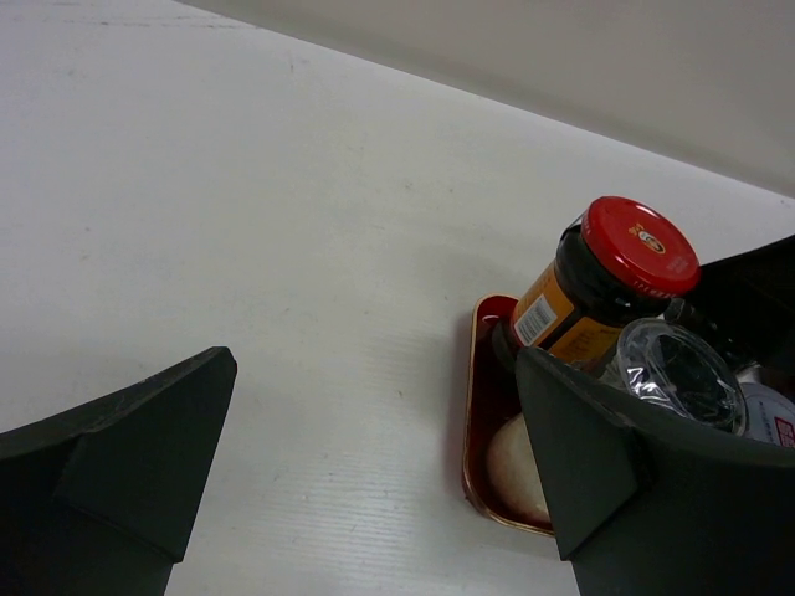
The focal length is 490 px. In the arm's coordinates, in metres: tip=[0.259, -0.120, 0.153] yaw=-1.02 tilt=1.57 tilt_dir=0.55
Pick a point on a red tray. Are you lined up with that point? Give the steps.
Red tray: pixel (492, 402)
Going straight down, the gripper lands at: (293, 500)
Gap right in the image ≈ 0.121 m
Gap up in the image ≈ 0.071 m
Image right, in the arm's axes = (cos(yaw), sin(yaw)) = (cos(-1.02), sin(-1.02)) = (0.523, -0.852)
Image up, in the arm's axes = (-sin(yaw), cos(yaw)) = (0.852, 0.523)
Move = gap right × image right + gap up × image up = 0.121 × (0.523, -0.852) + 0.071 × (0.852, 0.523) = (0.124, -0.066) m
Target = tip + move = (0.259, -0.120) + (0.124, -0.066) = (0.383, -0.186) m
Length of the move = √(0.124² + (-0.066)²) = 0.140 m
Lined up (within 0.02 m)? 0.140 ≥ 0.02, so no
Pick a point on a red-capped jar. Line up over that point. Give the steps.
Red-capped jar: pixel (622, 261)
Going straight down, the gripper lands at: (293, 500)
Gap right in the image ≈ 0.125 m
Gap up in the image ≈ 0.081 m
Image right, in the arm's axes = (cos(yaw), sin(yaw)) = (cos(-1.02), sin(-1.02)) = (0.523, -0.852)
Image up, in the arm's axes = (-sin(yaw), cos(yaw)) = (0.852, 0.523)
Move = gap right × image right + gap up × image up = 0.125 × (0.523, -0.852) + 0.081 × (0.852, 0.523) = (0.134, -0.064) m
Target = tip + move = (0.259, -0.120) + (0.134, -0.064) = (0.393, -0.184) m
Length of the move = √(0.134² + (-0.064)²) = 0.148 m
Lined up before moving (within 0.02 m)? 0.148 ≥ 0.02, so no
